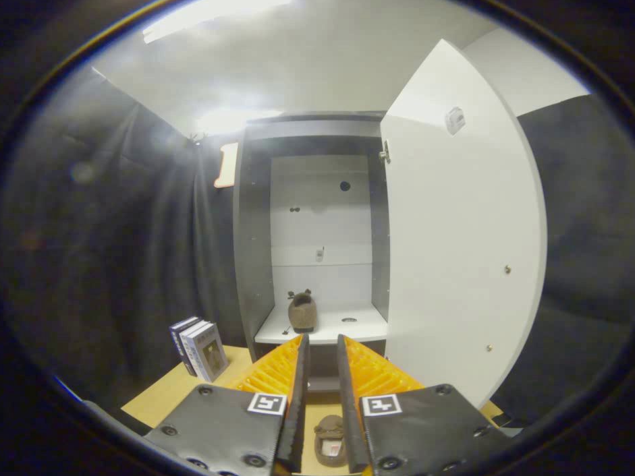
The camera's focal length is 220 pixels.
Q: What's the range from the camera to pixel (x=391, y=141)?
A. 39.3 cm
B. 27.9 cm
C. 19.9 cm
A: A
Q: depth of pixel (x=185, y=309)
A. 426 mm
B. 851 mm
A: B
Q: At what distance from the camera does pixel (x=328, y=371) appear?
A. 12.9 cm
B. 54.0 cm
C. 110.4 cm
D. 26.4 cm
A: B
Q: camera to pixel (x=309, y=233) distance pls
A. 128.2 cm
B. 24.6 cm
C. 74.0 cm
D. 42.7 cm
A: C
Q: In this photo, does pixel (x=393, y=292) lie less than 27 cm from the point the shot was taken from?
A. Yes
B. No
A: B
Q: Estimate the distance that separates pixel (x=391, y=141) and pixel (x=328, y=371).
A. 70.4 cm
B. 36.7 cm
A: A
